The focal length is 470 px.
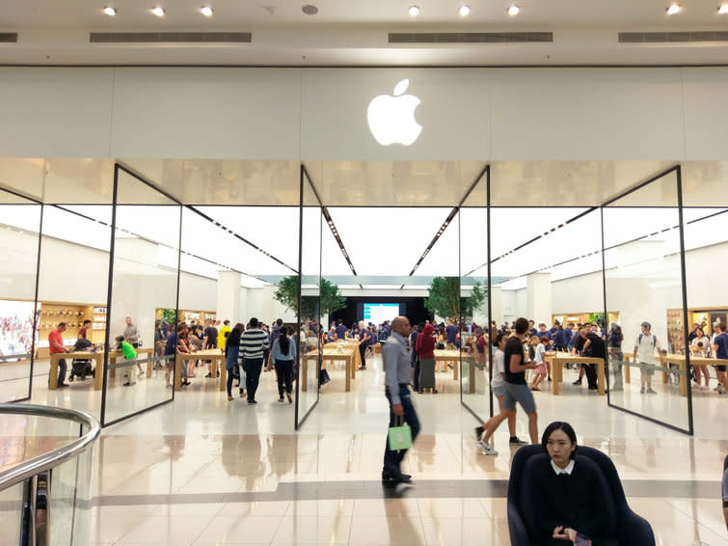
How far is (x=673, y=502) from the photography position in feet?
13.5

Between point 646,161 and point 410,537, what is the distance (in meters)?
5.79

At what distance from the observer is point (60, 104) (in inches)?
261

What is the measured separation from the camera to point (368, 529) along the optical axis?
11.8ft

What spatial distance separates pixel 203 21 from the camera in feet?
20.2

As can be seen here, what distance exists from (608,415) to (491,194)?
14.1 ft

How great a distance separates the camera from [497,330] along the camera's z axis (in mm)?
7871

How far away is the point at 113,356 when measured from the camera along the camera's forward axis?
6938 mm

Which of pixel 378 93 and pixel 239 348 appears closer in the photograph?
pixel 378 93

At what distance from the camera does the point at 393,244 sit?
16.6 m

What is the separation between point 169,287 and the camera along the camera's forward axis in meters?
8.90

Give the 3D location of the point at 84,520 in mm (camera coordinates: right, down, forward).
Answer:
(-1649, 1458, 2793)

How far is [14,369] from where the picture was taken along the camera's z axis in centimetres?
898

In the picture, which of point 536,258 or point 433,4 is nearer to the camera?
point 433,4

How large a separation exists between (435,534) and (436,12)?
5.72 m

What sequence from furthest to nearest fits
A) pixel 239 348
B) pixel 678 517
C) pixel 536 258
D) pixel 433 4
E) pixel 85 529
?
pixel 536 258, pixel 239 348, pixel 433 4, pixel 678 517, pixel 85 529

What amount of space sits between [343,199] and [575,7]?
466 cm

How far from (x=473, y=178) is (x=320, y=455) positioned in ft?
15.1

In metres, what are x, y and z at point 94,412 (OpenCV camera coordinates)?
(-4.43, 2.28, 7.77)

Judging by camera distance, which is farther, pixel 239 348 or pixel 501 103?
pixel 239 348

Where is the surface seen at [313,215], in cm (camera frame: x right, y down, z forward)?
(-89, -102, 841)

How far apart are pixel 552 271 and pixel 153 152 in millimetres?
21262

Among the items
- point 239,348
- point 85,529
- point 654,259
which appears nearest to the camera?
point 85,529
